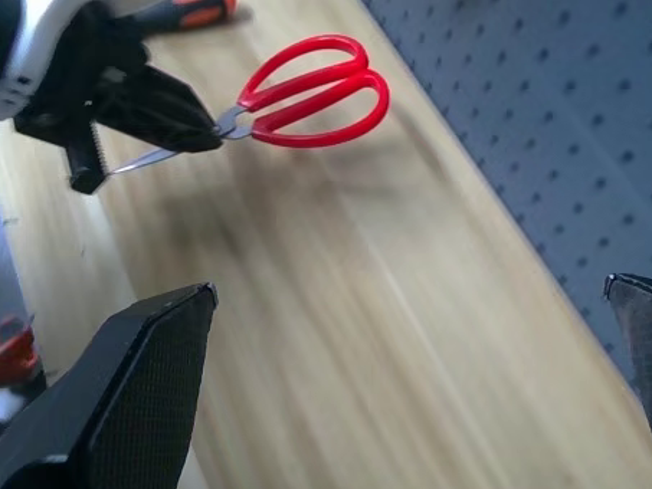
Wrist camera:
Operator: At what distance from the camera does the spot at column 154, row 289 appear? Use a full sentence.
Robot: The picture puts the spot at column 154, row 289 at a depth of 13.1 inches.
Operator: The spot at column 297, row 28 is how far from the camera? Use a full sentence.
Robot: The camera sees the spot at column 297, row 28 at a depth of 17.3 inches.
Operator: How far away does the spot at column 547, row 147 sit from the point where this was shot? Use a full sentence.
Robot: The range from the camera to the spot at column 547, row 147 is 12.4 inches.
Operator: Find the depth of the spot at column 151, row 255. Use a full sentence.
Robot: The distance between the camera and the spot at column 151, row 255 comes out to 13.5 inches.
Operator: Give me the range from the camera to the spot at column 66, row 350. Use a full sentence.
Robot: The camera depth at the spot at column 66, row 350 is 12.4 inches.
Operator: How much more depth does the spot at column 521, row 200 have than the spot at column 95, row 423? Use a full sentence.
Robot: Compared with the spot at column 95, row 423, the spot at column 521, row 200 is farther from the lens by 11.3 inches.
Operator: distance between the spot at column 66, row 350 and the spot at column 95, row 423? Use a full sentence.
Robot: The vector from the spot at column 66, row 350 to the spot at column 95, row 423 has a length of 11.0 inches.
